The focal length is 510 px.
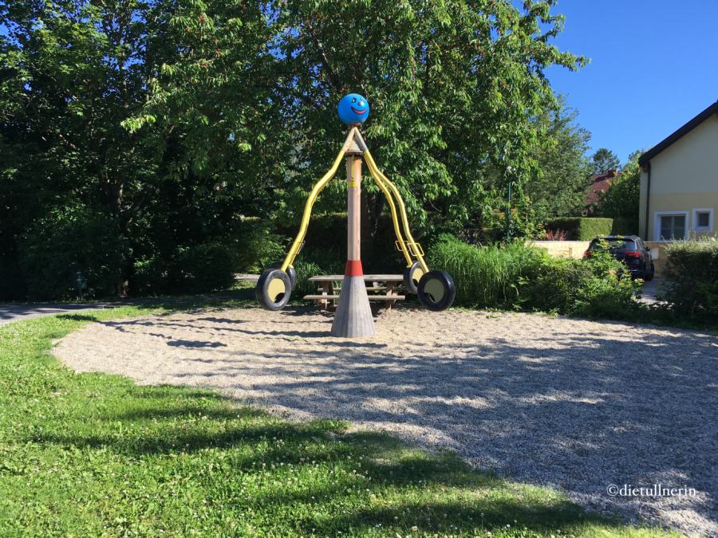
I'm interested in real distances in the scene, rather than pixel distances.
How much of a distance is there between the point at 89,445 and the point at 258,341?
412 cm

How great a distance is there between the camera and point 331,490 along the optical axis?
3.05 m

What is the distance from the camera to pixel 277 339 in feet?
26.4

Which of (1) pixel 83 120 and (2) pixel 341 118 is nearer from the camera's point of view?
(2) pixel 341 118

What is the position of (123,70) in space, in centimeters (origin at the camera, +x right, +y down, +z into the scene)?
(-631, -532, 1358)

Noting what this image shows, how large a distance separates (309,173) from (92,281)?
24.6 ft

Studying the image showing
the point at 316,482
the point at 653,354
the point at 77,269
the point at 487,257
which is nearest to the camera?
the point at 316,482

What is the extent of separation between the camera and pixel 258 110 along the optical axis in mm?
10906

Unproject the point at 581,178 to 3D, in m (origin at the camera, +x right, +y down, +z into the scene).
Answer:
(12.97, -5.24, 29.50)

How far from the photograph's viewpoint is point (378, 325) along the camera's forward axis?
30.0 feet

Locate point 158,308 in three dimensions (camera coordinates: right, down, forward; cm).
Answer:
(-459, 91, 1162)

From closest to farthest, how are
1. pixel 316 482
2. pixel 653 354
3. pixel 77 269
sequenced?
pixel 316 482 → pixel 653 354 → pixel 77 269

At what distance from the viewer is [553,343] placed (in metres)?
7.44

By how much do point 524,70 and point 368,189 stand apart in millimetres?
4658

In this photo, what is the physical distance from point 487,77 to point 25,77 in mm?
11628

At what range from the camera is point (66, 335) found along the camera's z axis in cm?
816

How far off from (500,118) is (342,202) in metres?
3.76

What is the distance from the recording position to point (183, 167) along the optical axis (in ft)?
41.5

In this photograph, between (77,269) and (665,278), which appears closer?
(665,278)

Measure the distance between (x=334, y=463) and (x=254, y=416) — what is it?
3.92 feet

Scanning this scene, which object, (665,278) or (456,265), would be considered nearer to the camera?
(665,278)

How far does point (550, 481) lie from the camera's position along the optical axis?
3301 mm

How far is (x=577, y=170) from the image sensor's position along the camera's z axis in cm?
2892
